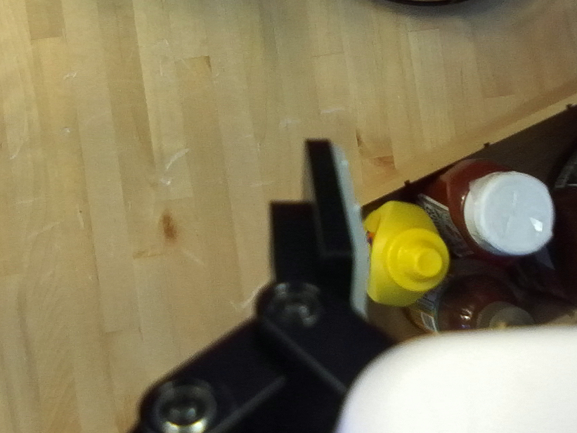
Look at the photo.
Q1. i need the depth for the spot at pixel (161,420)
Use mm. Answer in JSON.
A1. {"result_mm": 104}

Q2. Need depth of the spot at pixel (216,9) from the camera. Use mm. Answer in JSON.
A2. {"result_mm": 595}

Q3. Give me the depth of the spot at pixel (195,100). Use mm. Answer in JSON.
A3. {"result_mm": 594}

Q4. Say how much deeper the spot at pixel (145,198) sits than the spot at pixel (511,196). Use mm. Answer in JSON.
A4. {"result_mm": 124}

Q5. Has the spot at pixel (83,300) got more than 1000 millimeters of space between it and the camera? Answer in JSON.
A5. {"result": false}

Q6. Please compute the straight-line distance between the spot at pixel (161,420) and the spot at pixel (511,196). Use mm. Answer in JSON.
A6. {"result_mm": 396}

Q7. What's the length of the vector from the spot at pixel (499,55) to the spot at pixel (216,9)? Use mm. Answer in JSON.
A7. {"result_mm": 243}

